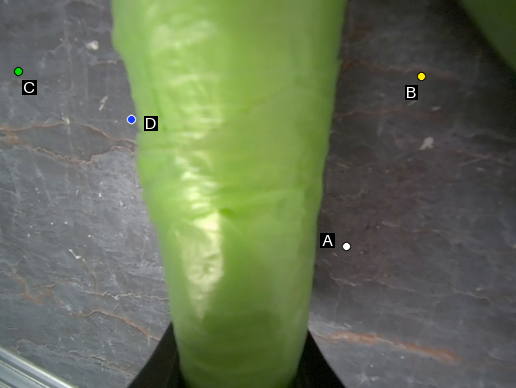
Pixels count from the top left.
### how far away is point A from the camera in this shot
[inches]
4.0

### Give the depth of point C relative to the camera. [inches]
3.4

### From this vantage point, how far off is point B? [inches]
3.1

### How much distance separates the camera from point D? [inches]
3.6

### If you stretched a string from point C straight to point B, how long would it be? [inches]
6.6

